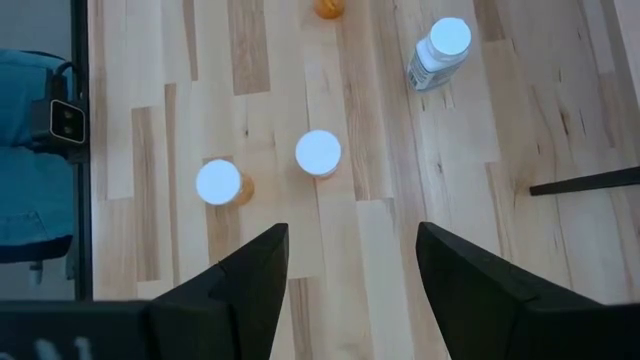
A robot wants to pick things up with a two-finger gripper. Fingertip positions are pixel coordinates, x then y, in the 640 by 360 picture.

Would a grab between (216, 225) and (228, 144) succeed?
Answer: Yes

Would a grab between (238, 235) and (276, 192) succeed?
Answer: No

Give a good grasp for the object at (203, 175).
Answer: [[217, 214], [239, 157]]

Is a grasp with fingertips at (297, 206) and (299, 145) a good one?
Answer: No

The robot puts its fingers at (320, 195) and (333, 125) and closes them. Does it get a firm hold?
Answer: Yes

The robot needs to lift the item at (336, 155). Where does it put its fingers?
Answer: [[290, 166], [349, 150]]

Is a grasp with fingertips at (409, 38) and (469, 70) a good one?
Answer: Yes

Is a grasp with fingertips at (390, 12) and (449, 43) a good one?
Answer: No

